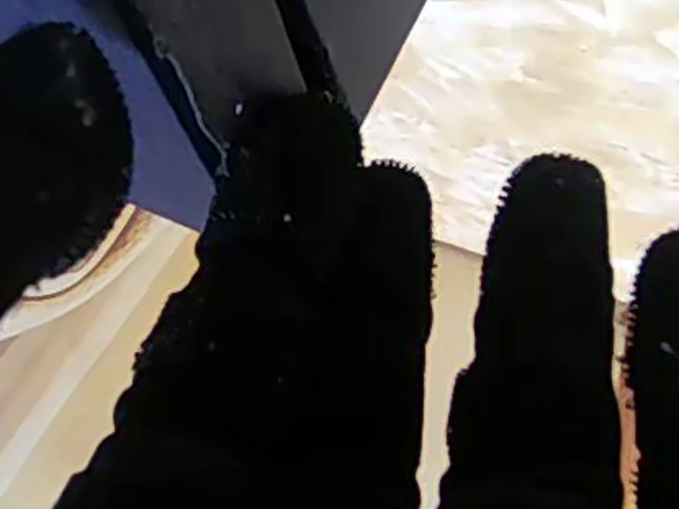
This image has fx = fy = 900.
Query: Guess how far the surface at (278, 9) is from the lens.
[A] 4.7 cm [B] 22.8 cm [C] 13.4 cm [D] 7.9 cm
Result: C
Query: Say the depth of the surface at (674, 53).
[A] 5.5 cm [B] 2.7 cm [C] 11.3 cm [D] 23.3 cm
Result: D
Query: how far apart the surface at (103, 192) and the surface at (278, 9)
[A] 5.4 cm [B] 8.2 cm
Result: A
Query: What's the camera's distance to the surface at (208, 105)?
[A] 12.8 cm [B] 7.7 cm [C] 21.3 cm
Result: A
